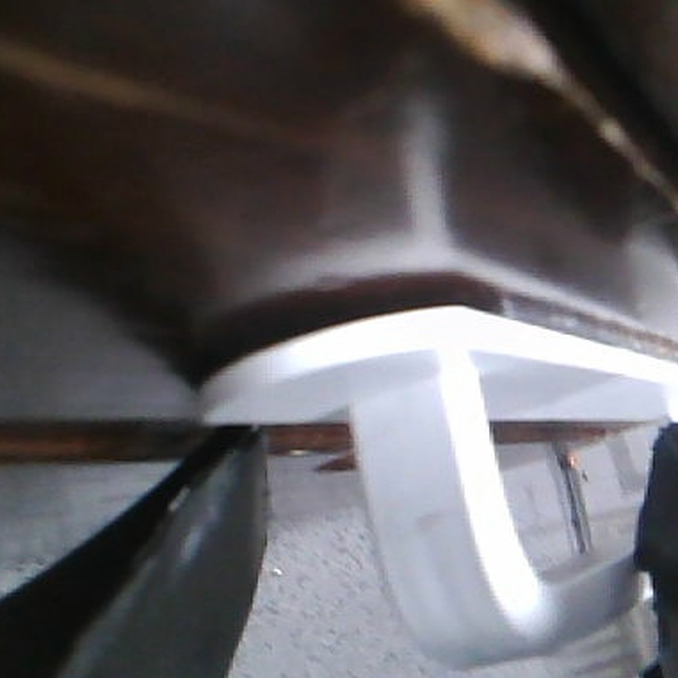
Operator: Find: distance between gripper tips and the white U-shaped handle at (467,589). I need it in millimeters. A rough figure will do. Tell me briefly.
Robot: 24 millimeters away.
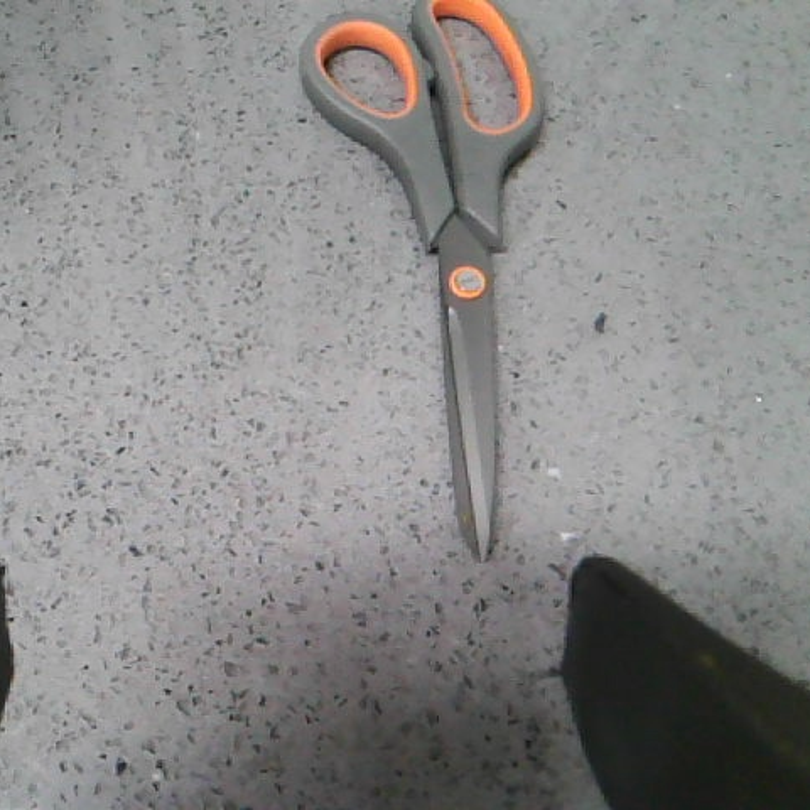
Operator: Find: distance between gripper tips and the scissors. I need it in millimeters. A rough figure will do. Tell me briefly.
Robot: 184 millimeters away.
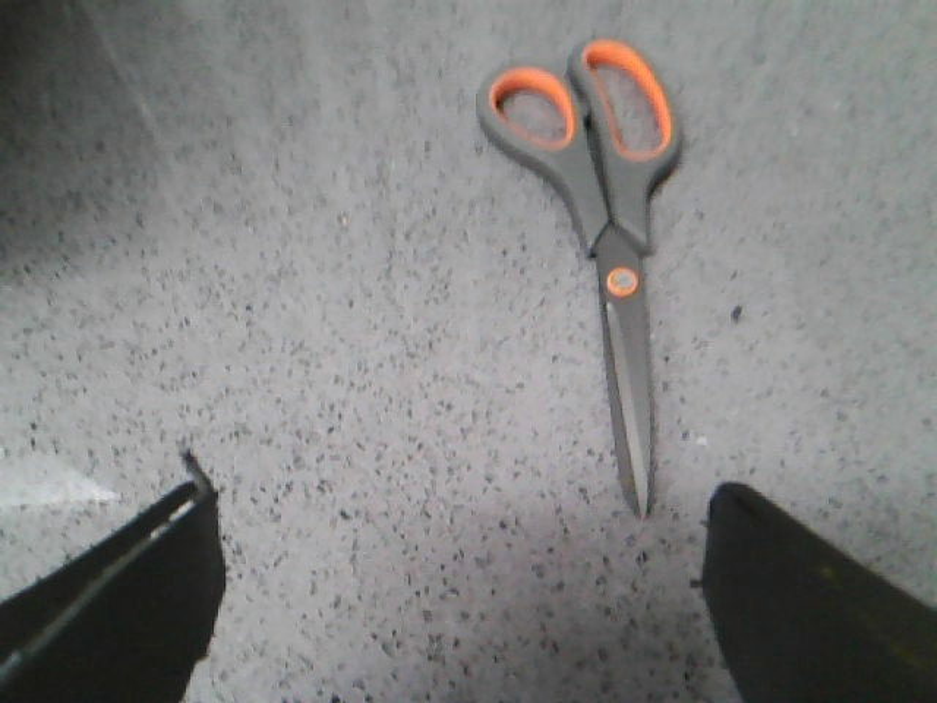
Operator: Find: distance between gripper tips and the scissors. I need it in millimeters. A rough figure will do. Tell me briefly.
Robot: 188 millimeters away.
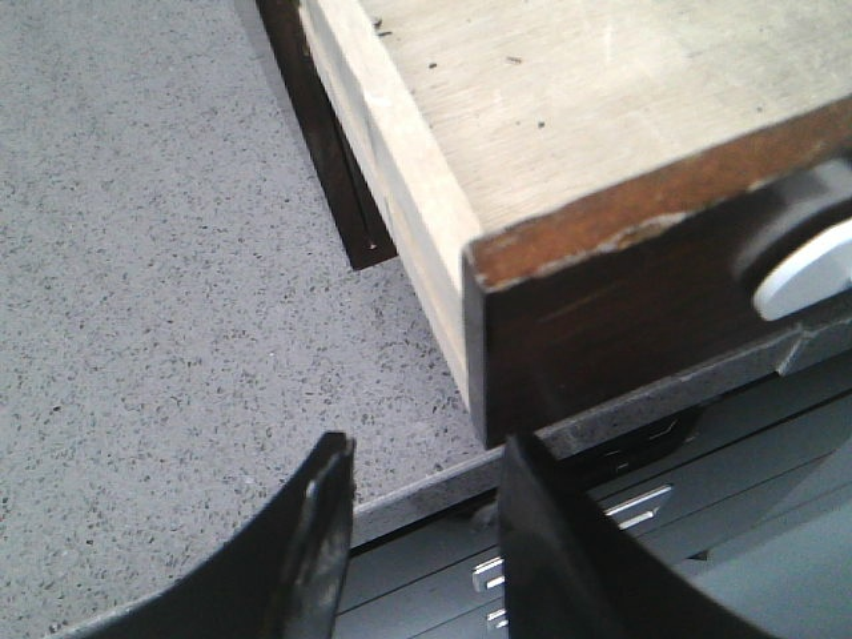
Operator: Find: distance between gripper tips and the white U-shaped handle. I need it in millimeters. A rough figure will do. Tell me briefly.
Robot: 76 millimeters away.
